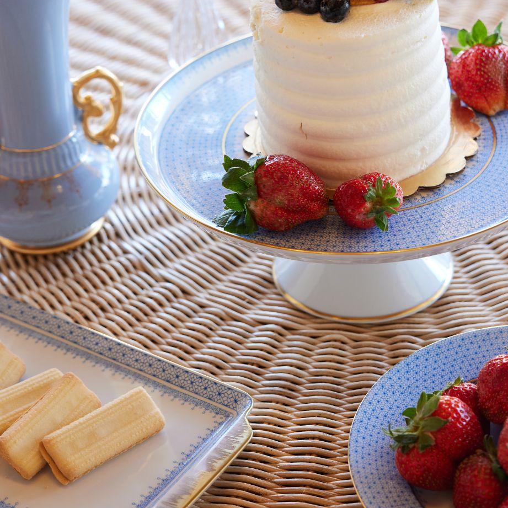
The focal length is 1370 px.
- the shortbread cookie at x=101, y=435 grasp width (mm): 24
- the scalloped gold doily longest dimension (mm): 132
- point-to-point distance the shortbread cookie at x=101, y=435–the scalloped gold doily at x=434, y=171 (mm): 233
